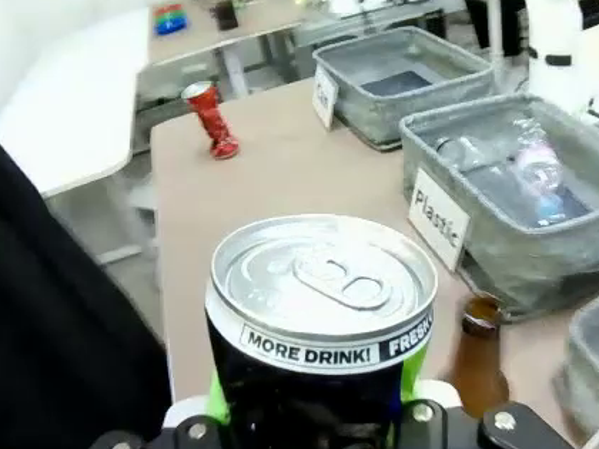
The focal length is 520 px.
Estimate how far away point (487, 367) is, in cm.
27.8
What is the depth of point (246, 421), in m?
0.117
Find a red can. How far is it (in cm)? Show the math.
Position in the image: (214, 119)
Edge pixels: (194, 82), (232, 158)
Size in the image = sqrt((232 - 194)**2 + (158 - 82)**2) = 85 px
Actual size ~ 13.8 cm
Depth = focal length * actual size / size in the image = 520 * 13.8 / 85 = 84.4 cm
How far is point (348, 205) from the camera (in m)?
0.681
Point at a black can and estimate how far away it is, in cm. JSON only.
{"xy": [318, 348], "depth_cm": 10.6}
